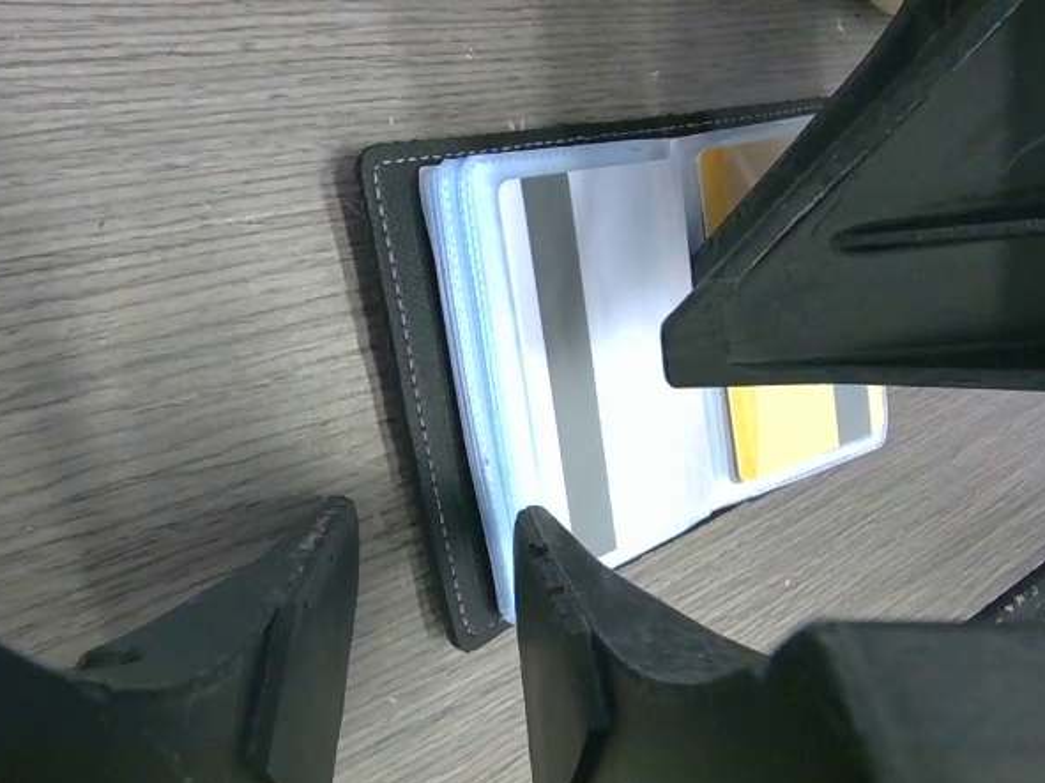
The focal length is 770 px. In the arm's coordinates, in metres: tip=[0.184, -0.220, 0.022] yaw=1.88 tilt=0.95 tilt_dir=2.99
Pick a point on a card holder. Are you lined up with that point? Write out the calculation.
Card holder: at (389, 167)
Spot straight below the gripper: (413, 515)
Gap right in the image ≈ -0.008 m
Gap up in the image ≈ 0.067 m
Image right, in the arm's axes = (cos(yaw), sin(yaw)) = (cos(1.88), sin(1.88)) = (-0.304, 0.953)
Image up, in the arm's axes = (-sin(yaw), cos(yaw)) = (-0.953, -0.304)
Move = gap right × image right + gap up × image up = -0.008 × (-0.304, 0.953) + 0.067 × (-0.953, -0.304) = (-0.061, -0.028) m
Target = tip + move = (0.184, -0.220) + (-0.061, -0.028) = (0.123, -0.248) m
Distance to move = √((-0.061)² + (-0.028)²) = 0.067 m
Lined up (within 0.02 m)? 0.067 ≥ 0.02, so no
